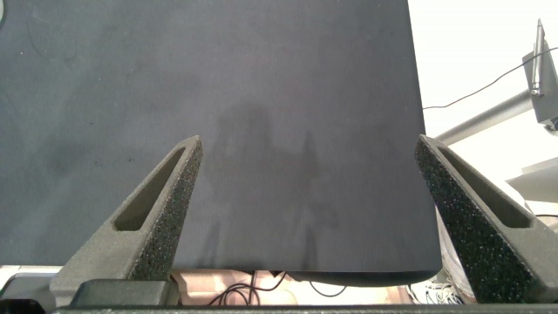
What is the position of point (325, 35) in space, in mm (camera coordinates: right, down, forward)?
(61, -173, 401)

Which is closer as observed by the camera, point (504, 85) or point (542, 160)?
point (504, 85)

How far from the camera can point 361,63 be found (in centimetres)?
40.0

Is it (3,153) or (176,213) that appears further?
(3,153)

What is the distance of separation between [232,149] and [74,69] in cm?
19.9

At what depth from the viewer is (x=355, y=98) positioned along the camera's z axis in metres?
0.381

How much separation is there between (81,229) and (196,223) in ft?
0.356

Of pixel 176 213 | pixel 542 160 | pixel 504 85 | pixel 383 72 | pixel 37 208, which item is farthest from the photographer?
pixel 542 160

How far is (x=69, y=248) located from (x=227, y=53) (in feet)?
0.895

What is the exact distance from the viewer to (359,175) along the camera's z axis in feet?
1.152

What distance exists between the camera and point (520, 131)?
695mm

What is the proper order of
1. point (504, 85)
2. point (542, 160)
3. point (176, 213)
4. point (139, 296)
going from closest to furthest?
point (139, 296) → point (176, 213) → point (504, 85) → point (542, 160)

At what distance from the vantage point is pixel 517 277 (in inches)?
2.71

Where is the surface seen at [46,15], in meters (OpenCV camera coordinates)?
(-0.275, -0.166, 0.328)

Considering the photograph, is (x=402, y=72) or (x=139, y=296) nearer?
(x=139, y=296)

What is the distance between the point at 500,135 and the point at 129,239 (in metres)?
0.914

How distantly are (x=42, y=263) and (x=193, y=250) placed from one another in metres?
0.134

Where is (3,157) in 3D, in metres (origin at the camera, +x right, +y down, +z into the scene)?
(-0.276, 0.000, 0.278)

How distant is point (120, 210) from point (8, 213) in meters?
0.282

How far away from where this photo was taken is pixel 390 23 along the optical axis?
16.95 inches

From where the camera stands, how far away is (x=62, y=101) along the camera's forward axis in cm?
30.4

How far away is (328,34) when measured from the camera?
402 mm

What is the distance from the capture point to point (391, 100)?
1.287 ft
